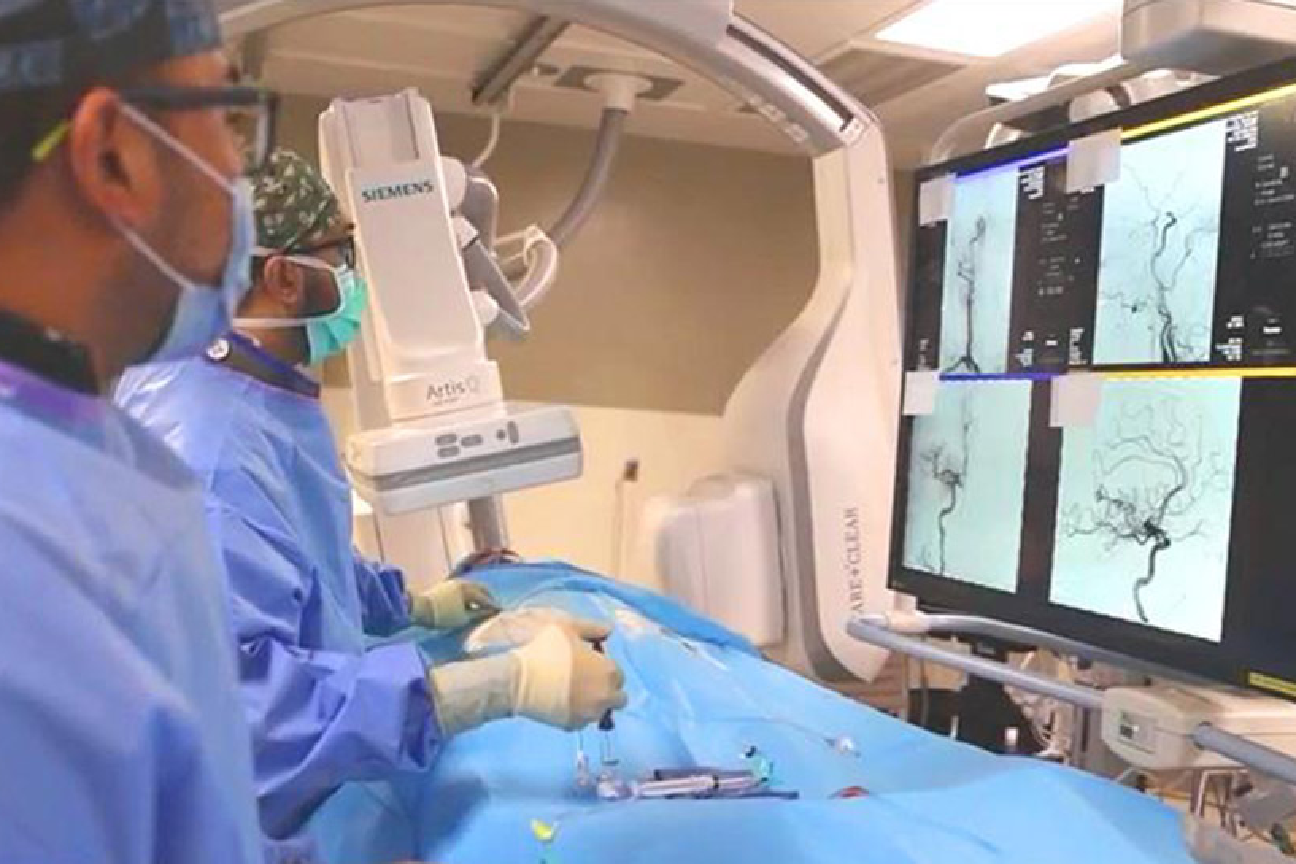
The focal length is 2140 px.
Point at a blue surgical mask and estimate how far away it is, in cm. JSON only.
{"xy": [196, 296], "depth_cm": 144.1}
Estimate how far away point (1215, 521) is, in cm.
198.4
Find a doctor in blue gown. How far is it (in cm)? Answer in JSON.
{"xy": [312, 542], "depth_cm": 233.9}
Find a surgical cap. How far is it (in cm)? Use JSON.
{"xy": [293, 202], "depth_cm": 240.9}
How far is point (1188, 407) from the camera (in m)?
2.026
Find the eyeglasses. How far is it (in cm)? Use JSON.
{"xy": [185, 97], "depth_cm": 141.1}
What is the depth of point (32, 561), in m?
1.314
